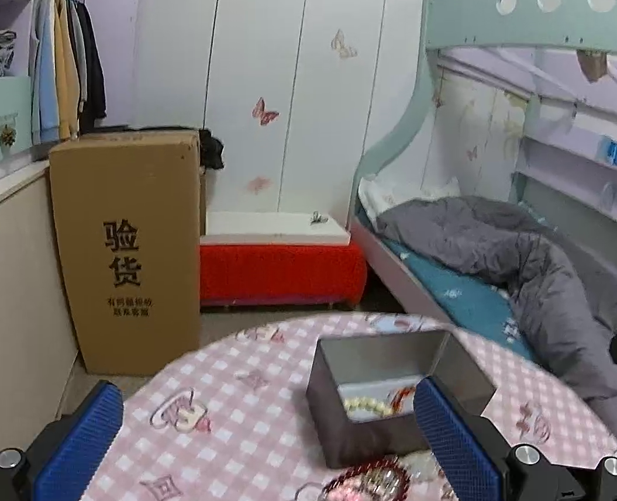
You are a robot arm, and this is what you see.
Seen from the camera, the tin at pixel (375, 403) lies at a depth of 0.32 m.
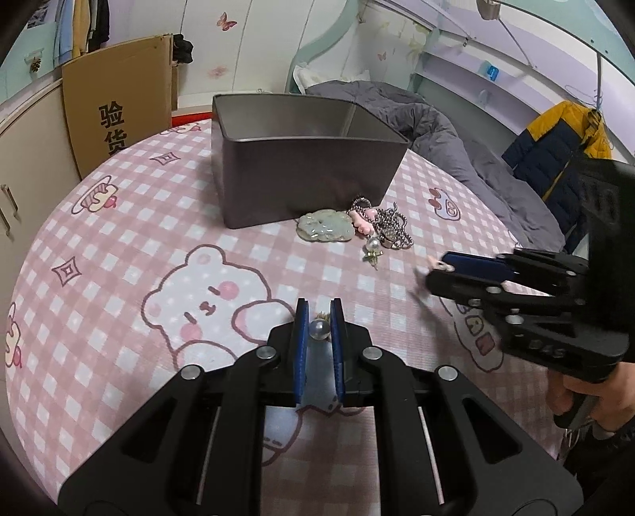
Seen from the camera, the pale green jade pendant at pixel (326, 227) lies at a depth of 0.18 m.
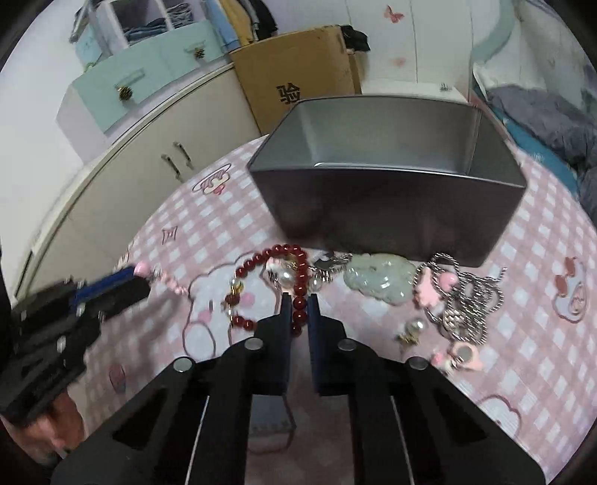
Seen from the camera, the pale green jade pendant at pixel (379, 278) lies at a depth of 0.13 m.
